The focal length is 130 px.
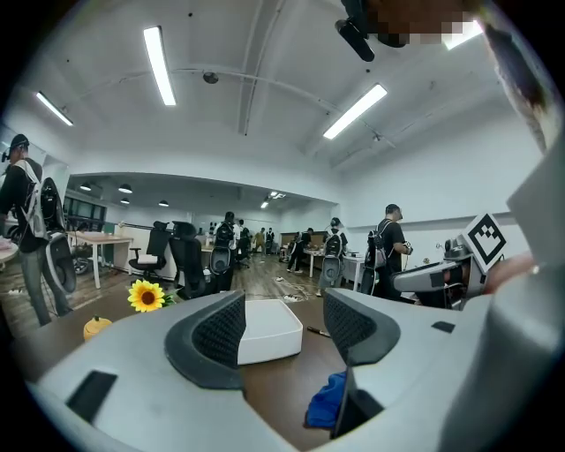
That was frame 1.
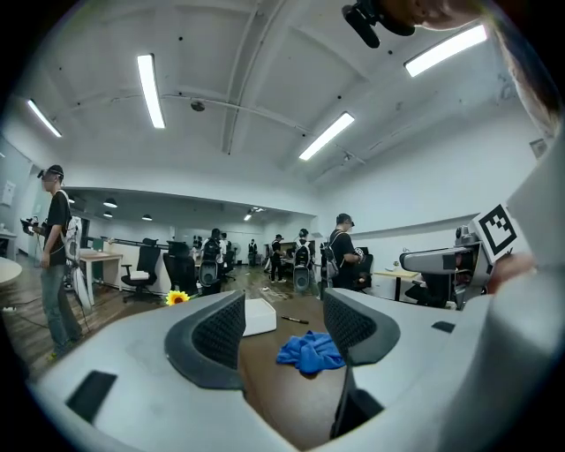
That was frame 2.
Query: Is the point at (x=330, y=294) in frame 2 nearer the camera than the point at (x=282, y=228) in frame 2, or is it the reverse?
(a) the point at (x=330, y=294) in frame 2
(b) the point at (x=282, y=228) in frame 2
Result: a
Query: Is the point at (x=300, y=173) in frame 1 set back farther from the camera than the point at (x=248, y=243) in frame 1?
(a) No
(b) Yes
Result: a
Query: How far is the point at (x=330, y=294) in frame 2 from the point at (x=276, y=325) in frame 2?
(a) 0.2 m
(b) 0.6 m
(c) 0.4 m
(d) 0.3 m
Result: b
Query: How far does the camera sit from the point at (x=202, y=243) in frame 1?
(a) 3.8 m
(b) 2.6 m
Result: b
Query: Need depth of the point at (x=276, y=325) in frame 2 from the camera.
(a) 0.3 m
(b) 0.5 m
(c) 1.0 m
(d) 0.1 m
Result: b
